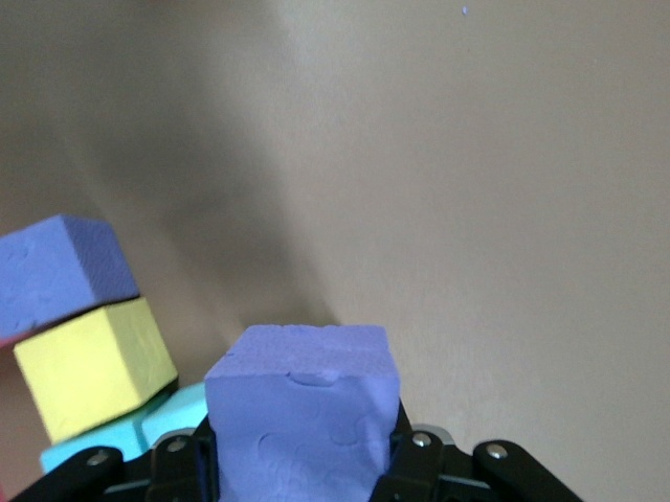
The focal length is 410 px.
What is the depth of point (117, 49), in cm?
30.7
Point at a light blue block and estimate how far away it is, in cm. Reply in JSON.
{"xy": [184, 410], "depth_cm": 24.8}
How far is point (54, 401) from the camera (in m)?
0.245
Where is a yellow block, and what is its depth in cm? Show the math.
Position in the image: (96, 366)
Edge pixels: (76, 318), (118, 416)
Apparent span = √((118 − 76)² + (416 − 318)²) = 107 px
True span ≈ 6.5 cm
Distance = focal length × true span ÷ apparent span = 410 × 6.5 ÷ 107 = 24.9 cm
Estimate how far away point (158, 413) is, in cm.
25.6
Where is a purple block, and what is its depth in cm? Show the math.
Position in the image: (304, 402)
Edge pixels: (209, 413), (397, 413)
Apparent span = 397 − 209 = 188 px
True span ≈ 5.5 cm
Distance = focal length × true span ÷ apparent span = 410 × 5.5 ÷ 188 = 12.0 cm
